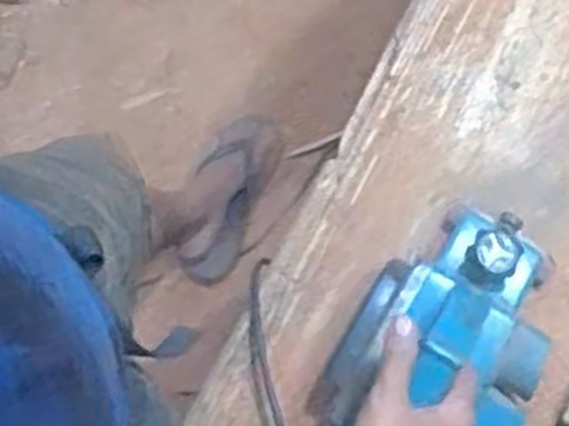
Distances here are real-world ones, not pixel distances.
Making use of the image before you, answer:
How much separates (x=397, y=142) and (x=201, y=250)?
0.65 metres

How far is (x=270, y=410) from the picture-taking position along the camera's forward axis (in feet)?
2.60

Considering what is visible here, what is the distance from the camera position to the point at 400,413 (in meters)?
0.61

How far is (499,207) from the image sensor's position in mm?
823

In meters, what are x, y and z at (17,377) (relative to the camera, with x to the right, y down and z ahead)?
(-0.104, 0.063, 0.389)

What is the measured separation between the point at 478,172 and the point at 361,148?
108 mm

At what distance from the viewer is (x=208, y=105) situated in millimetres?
1553

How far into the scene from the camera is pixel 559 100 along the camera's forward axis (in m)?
0.84

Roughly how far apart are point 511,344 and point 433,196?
0.552 feet

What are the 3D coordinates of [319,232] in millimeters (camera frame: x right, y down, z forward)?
(33, 16, 826)

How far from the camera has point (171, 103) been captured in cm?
156.0

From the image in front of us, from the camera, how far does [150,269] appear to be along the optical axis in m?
1.41

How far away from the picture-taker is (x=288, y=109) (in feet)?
5.03

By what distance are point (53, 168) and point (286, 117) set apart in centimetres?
79.9

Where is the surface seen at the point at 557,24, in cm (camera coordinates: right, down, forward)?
(26.4, -18.1, 86.0)

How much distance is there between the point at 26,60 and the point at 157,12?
0.23m

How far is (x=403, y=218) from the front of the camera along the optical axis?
0.82m

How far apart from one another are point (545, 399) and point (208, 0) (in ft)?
3.43
